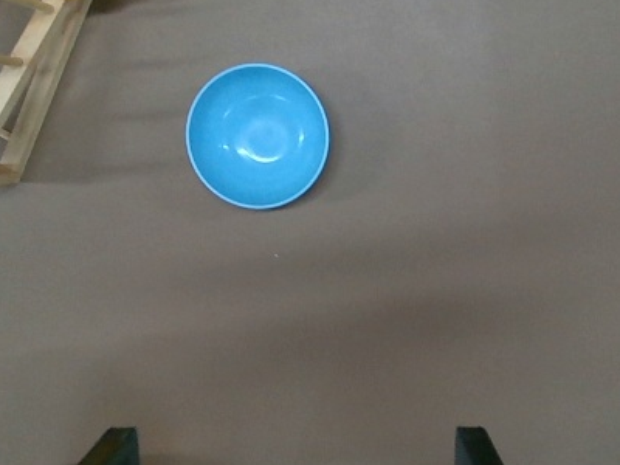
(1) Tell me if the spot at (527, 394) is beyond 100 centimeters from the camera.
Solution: No.
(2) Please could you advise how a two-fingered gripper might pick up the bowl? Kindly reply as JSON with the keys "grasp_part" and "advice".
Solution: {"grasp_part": "rim", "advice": "Place one finger inside the bowl and one outside, close gently on the rim, and lift slowly."}
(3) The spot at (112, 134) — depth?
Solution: Approximately 62.4 centimeters.
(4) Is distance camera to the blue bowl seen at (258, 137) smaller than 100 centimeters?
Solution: Yes.
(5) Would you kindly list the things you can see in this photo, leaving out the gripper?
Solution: A blue bowl and part of a wooden rack-like frame are on a plain greyish-brown surface.
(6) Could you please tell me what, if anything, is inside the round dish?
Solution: Nothing, it is empty.
